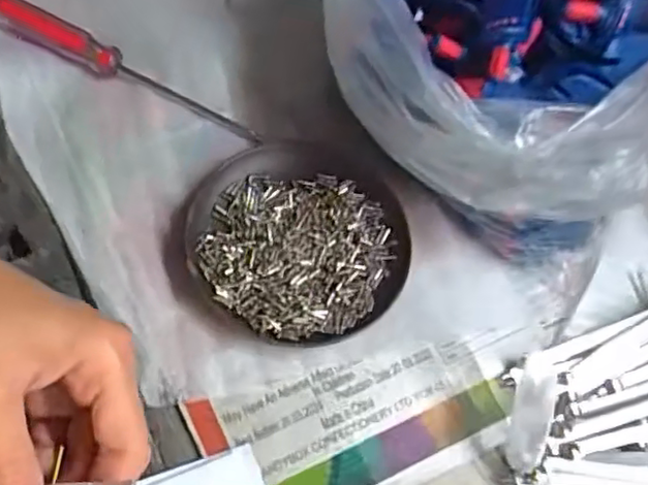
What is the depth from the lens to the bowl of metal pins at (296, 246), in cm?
36.3
